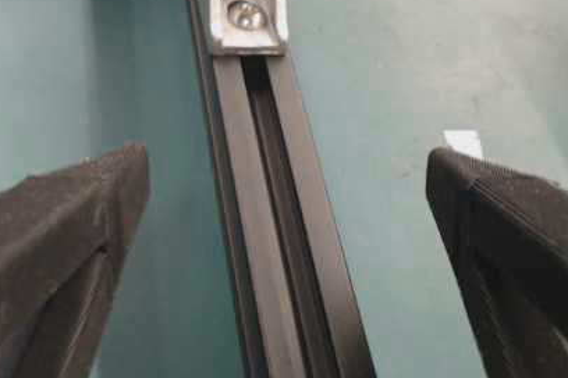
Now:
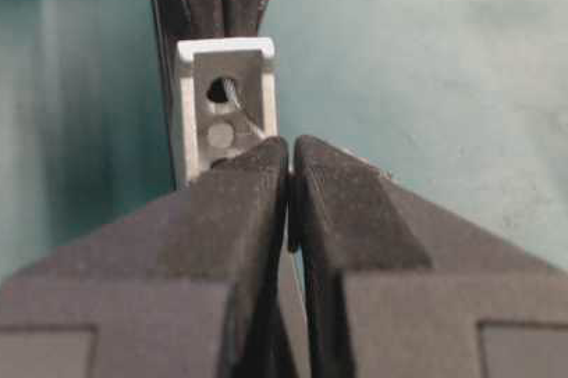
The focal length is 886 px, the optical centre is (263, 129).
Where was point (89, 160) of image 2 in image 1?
[116, 30]
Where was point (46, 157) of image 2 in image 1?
[79, 26]
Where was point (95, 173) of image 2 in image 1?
[121, 40]
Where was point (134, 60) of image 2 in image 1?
out of view
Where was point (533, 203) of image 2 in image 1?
[499, 89]
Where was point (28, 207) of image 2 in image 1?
[64, 63]
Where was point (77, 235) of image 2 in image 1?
on the gripper
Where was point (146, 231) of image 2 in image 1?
on the gripper
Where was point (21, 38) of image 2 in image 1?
out of view
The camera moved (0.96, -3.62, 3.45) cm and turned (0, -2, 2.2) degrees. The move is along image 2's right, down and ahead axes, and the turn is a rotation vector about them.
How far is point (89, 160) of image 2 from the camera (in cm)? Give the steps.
Same point in image 1: (116, 30)
Lens distortion: small
With the camera's turn undone = (116, 30) rotated by (0, 2, -2.2) degrees = (144, 36)
Parallax in y = 36 − 160 = -124 px
Pixels from centre = 36 − 129 = -93 px
Depth = (focal length × move down − pixels from centre × move ahead) ÷ parallax = (886 × (-3.62) − (-93) × 3.45) ÷ (-124) = (-3207.32 − (-320.85)) ÷ (-124) = -2886.47 ÷ (-124) = 23.3 cm
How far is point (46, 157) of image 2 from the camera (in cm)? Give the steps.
Same point in image 1: (79, 26)
Lens distortion: small
With the camera's turn undone = (79, 26) rotated by (0, 2, -2.2) degrees = (107, 33)
Parallax in y = 33 − 157 = -124 px
Pixels from centre = 33 − 129 = -96 px
Depth = (focal length × move down − pixels from centre × move ahead) ÷ parallax = (886 × (-3.62) − (-96) × 3.45) ÷ (-124) = (-3207.32 − (-331.2)) ÷ (-124) = -2876.12 ÷ (-124) = 23.2 cm
